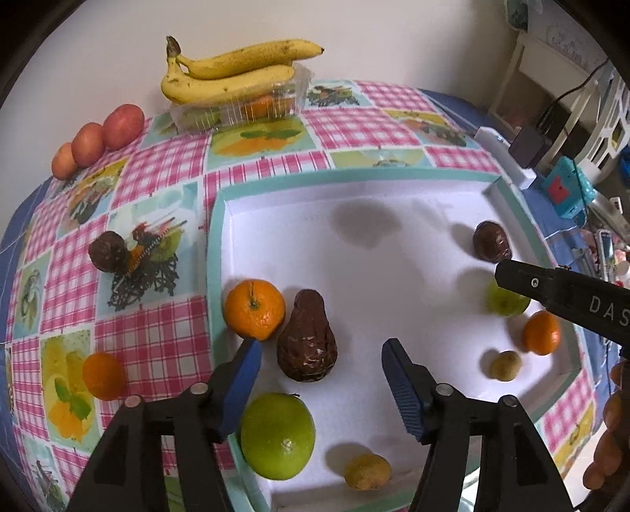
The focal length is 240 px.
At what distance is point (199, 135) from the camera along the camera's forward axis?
0.244 metres

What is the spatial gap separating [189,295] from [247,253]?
0.178 ft

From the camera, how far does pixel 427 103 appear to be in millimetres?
322

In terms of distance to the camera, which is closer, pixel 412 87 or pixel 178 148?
pixel 178 148

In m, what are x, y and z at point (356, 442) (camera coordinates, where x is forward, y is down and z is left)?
(0.123, 0.102, -0.023)

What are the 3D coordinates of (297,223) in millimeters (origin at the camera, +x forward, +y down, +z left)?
(185, -42, 17)

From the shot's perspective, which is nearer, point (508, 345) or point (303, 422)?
point (303, 422)

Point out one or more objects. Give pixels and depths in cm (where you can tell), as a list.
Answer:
- clear box [240, 108]
- dark avocado [307, 343]: 12.0 cm
- big green lime [278, 435]: 9.5 cm
- orange [254, 309]: 12.6 cm
- white tray [354, 189]: 19.4 cm

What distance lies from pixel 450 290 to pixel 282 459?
0.162 meters

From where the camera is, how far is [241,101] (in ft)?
0.710

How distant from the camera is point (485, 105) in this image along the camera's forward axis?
396 mm

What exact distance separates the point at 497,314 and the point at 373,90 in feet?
1.294

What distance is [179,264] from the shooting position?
170mm

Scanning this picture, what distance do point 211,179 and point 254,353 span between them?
17.7 cm

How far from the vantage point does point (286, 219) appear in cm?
18.6

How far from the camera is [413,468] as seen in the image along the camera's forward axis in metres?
0.114

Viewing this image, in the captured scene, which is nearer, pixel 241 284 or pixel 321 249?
pixel 241 284

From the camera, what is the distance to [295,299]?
0.145 meters
